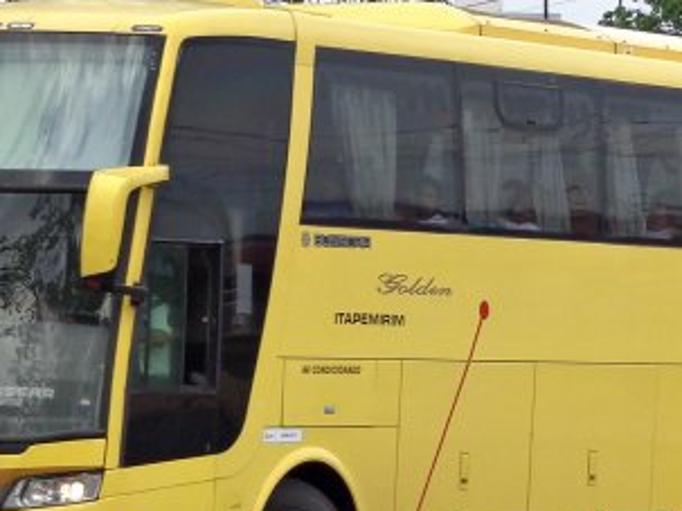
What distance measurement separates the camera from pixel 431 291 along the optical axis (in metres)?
18.2

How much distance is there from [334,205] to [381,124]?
70 cm

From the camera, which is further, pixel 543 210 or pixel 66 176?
pixel 543 210

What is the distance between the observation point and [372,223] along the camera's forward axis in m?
17.7

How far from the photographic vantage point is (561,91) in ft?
63.7

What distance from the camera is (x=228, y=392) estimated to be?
16.7 metres

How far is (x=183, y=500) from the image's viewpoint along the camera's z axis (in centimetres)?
1630

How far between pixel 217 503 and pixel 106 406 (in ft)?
3.19

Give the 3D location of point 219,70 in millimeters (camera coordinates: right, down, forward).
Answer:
(-670, -1017, 16764)

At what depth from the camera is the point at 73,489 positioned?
51.9 ft

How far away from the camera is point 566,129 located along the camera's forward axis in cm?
1940

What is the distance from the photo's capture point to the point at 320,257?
17.3 m

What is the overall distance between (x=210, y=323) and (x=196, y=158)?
899 millimetres

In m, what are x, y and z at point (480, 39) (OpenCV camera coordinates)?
(0.87, -1.35, 18.97)

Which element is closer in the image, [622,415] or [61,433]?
[61,433]

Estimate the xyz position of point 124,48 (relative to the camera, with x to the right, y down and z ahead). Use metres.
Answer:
(-1.17, -1.12, 16.48)

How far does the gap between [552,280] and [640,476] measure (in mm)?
1727

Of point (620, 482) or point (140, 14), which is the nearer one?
point (140, 14)

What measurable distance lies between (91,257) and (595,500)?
5.30 meters

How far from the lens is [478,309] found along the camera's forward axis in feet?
60.9

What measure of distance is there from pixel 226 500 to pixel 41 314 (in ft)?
4.97
